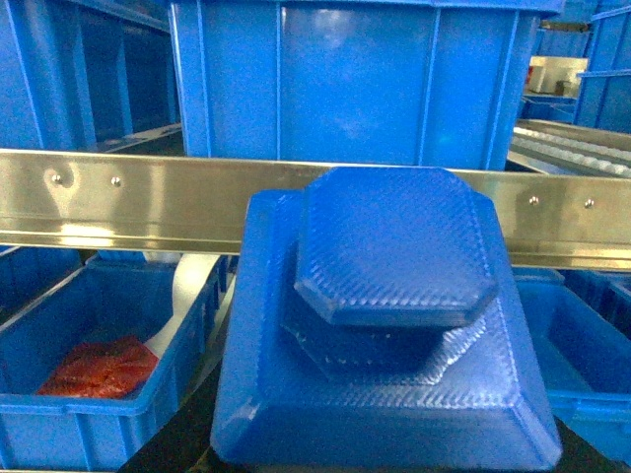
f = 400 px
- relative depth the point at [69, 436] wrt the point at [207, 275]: -37 cm
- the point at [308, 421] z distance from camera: 6 cm
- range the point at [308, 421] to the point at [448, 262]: 3 cm
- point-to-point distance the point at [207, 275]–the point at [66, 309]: 33 cm
